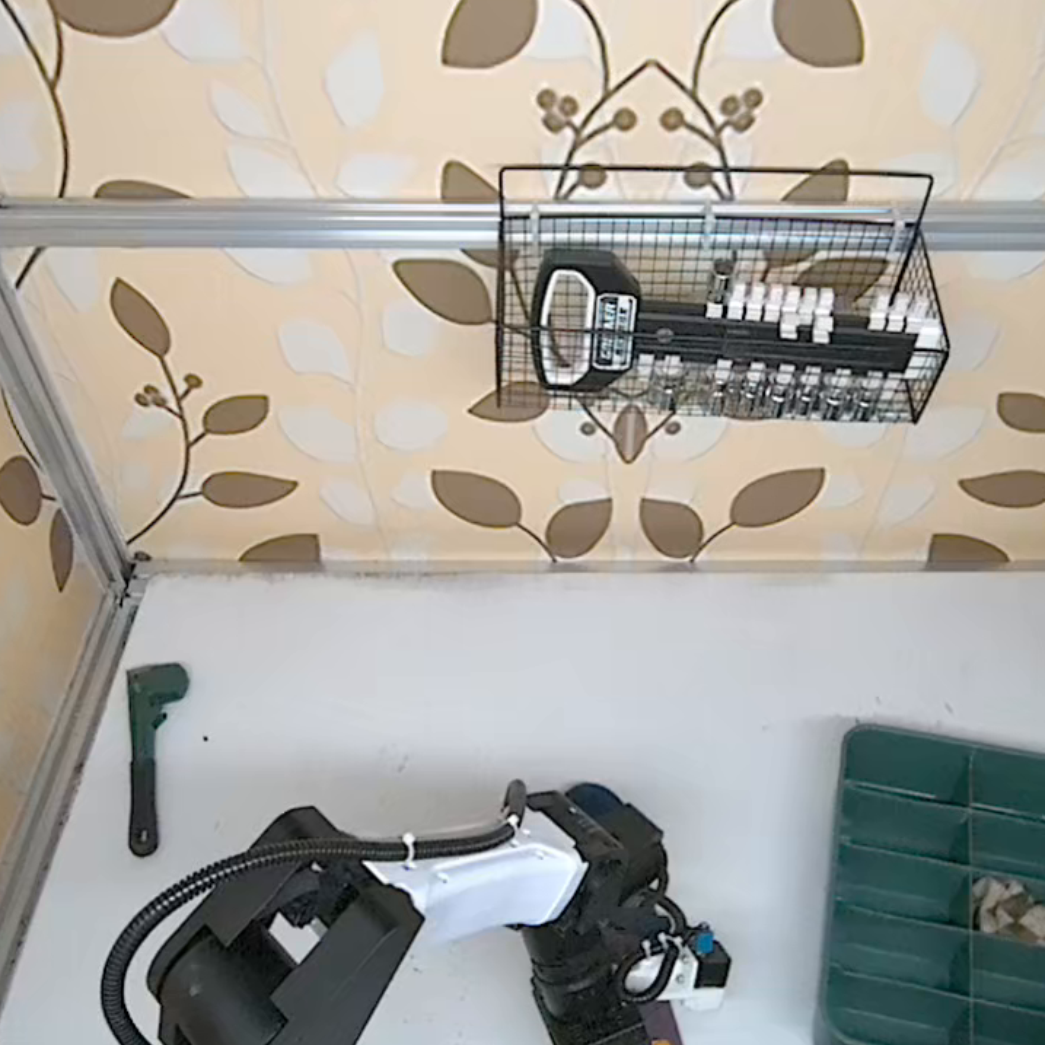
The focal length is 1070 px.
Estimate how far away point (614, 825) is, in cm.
79.0
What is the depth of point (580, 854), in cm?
66.7
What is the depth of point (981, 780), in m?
0.965
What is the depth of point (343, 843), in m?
0.543
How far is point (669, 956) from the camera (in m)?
0.793
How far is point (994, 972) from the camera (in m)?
0.910
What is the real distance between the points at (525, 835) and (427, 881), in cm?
10.8
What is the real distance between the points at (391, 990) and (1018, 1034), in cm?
60.8
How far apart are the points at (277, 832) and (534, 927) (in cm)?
20.2
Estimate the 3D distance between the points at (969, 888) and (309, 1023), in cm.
62.3
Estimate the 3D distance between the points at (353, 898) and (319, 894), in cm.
2.1
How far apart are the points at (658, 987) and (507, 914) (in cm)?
19.8
